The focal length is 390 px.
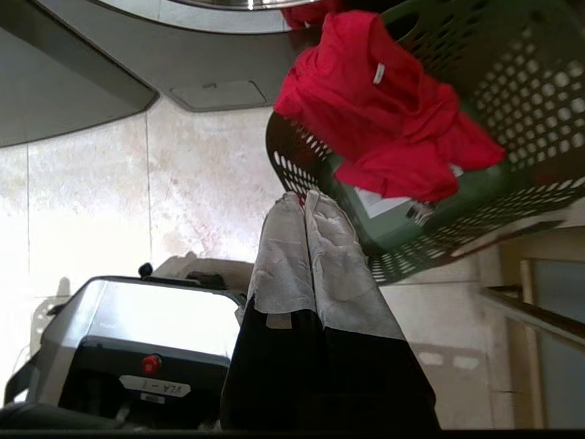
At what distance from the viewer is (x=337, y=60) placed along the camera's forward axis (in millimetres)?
487

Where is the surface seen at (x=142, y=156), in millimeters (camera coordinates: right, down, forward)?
(-351, -148, 904)

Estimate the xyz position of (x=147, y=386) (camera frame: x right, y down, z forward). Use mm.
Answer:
(-221, 252, 584)

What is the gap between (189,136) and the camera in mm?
889

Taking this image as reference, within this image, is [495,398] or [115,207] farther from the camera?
[115,207]

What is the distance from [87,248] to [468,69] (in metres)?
0.876

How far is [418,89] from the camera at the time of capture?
613 mm

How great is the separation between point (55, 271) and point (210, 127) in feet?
1.687

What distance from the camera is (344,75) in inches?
19.93

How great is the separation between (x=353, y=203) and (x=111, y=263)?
22.31 inches

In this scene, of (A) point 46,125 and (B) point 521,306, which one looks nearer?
(B) point 521,306

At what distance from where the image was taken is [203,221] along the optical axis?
86.8 cm

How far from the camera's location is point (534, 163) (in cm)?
66.8

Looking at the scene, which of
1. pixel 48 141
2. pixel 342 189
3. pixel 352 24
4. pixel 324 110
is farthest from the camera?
pixel 48 141

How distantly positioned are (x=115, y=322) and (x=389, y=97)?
53.9 cm

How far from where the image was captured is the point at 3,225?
3.172 feet

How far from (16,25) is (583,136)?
80.5cm

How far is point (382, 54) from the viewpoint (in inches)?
20.32

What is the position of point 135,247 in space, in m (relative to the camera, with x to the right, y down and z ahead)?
(-0.362, 0.063, 0.890)

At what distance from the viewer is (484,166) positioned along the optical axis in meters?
0.765

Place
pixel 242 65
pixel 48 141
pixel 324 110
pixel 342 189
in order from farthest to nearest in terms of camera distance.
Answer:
pixel 48 141
pixel 342 189
pixel 242 65
pixel 324 110

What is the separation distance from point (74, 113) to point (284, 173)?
565mm

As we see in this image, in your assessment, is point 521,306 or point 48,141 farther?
point 48,141
